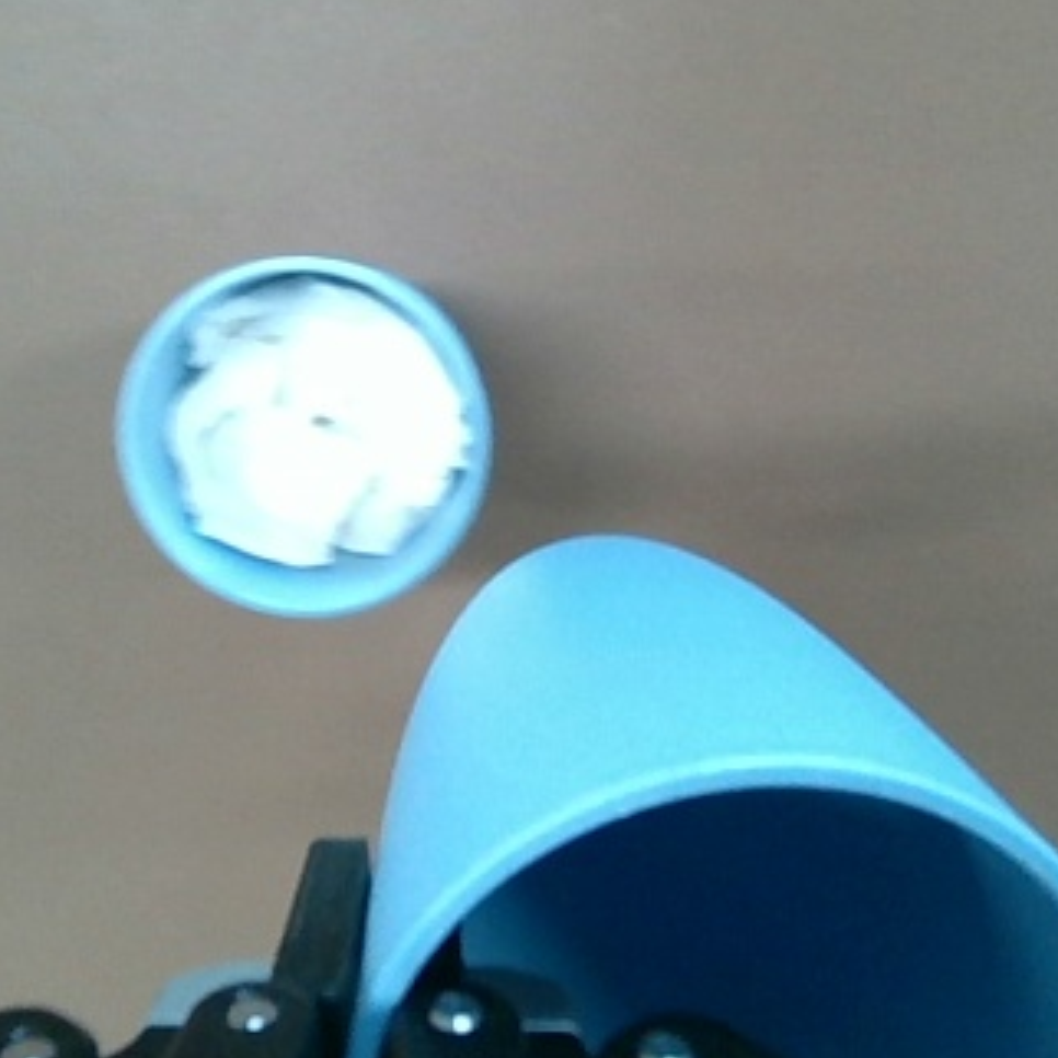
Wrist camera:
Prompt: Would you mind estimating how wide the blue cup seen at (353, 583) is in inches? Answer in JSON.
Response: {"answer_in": 3.5}

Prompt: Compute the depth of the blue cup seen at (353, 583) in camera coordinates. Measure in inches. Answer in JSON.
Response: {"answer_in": 12.3}

